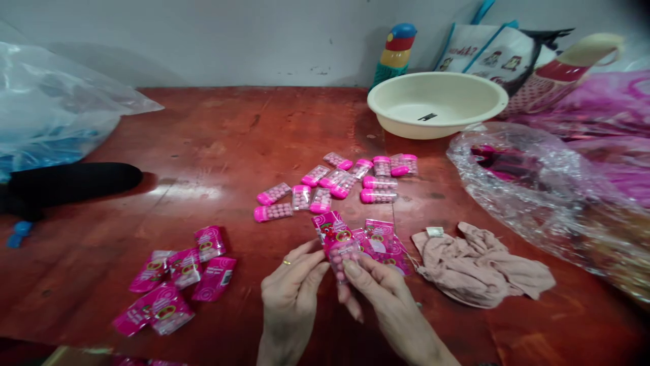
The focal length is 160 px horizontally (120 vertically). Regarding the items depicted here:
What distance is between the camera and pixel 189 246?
29.3 centimetres

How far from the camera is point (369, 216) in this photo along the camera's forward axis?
1.037ft

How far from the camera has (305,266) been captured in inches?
6.54

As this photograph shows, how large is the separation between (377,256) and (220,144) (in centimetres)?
51.7

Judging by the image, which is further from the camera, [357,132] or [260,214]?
[357,132]

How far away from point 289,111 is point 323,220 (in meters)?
0.517

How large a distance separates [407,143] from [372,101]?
6.68 inches

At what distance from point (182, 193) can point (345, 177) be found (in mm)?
371

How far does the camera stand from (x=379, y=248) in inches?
11.03

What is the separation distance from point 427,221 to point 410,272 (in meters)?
0.119

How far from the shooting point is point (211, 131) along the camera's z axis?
0.477 m

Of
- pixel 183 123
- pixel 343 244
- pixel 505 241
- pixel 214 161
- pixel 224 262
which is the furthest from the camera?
pixel 183 123

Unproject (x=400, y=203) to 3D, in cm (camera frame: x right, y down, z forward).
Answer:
(14.9, 5.8, 33.1)

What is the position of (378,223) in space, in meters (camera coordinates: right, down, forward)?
(0.096, 0.107, 0.306)

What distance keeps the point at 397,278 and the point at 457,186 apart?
0.310 m

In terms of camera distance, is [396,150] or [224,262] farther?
[396,150]

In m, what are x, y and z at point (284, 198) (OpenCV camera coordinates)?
(-0.094, 0.047, 0.337)

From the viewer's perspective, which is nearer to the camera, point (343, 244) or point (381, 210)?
point (343, 244)

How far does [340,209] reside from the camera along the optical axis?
1.065 ft

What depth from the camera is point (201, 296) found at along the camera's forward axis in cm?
23.4

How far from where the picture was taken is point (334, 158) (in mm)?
391

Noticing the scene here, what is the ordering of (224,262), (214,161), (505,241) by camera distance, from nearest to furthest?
(224,262) < (505,241) < (214,161)

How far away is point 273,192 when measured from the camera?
33.8 centimetres
